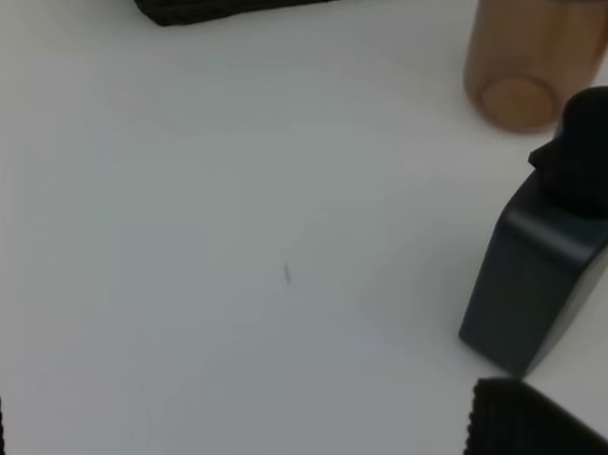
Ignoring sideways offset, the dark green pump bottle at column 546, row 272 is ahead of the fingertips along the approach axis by 15.2 centimeters.
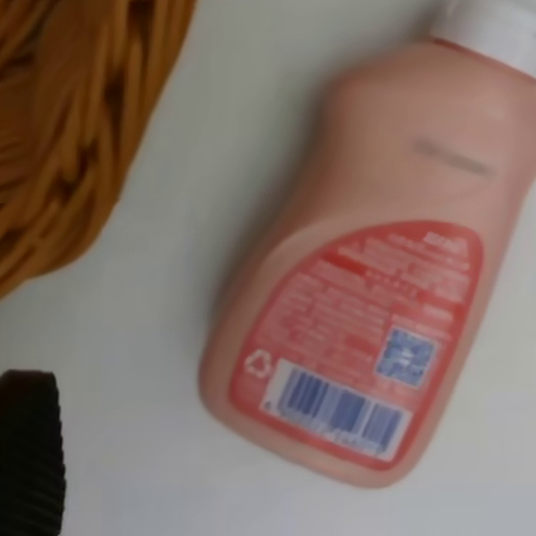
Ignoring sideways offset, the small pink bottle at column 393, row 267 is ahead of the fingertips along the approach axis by 5.6 centimeters.
